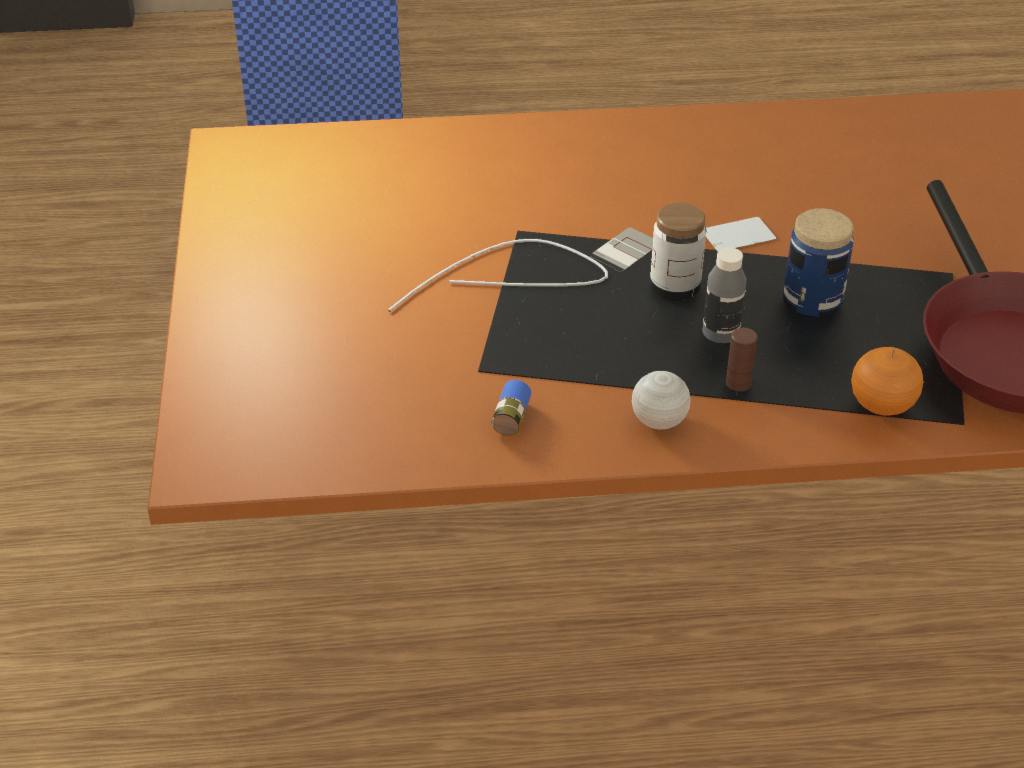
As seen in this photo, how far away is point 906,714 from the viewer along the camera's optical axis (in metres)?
2.557

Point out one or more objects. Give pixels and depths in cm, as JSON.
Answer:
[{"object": "cylinder", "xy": [741, 359], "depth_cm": 180.9}, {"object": "battery", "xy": [511, 407], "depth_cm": 177.6}]

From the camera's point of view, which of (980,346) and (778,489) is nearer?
(980,346)

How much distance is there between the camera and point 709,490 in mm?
2947

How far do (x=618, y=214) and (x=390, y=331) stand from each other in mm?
387

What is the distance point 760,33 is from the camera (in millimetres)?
4282

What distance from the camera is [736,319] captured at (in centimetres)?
189.2

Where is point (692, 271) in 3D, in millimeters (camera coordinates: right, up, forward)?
(224, 140, 1941)

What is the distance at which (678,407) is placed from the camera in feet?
5.762

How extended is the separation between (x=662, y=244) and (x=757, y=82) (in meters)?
2.295

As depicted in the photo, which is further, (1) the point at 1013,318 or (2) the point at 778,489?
(2) the point at 778,489

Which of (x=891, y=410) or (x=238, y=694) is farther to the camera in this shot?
(x=238, y=694)

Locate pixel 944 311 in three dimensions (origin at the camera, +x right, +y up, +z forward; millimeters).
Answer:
(531, 89, 1922)

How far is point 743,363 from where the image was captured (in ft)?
5.948

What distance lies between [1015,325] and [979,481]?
1.099 meters

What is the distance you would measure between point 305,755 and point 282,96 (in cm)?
132.0

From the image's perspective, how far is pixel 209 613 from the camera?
271.7 centimetres

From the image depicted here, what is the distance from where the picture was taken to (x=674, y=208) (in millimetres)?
1931
